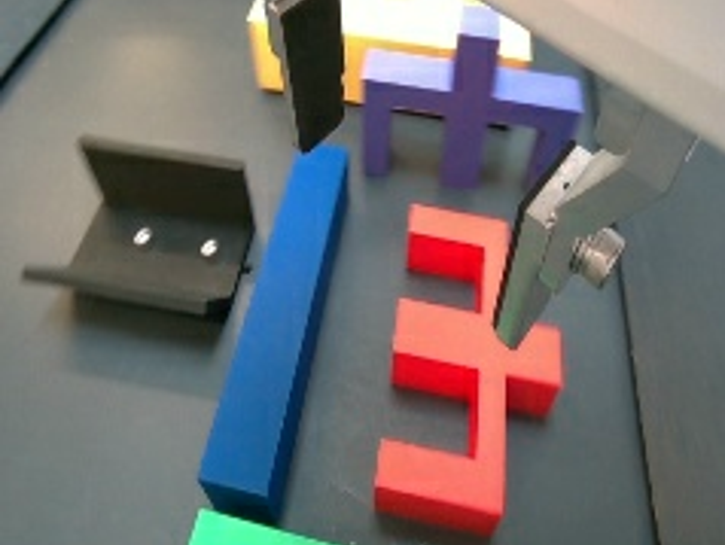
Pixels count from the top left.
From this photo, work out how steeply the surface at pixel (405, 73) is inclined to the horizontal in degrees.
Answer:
0
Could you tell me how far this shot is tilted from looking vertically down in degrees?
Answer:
40
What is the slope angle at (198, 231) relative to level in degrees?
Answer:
1
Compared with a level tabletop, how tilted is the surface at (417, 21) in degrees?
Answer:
2
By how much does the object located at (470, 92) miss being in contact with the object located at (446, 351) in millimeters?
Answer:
50
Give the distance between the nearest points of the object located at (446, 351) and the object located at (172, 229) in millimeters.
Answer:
112
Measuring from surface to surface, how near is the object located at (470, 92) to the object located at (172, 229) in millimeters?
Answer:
94
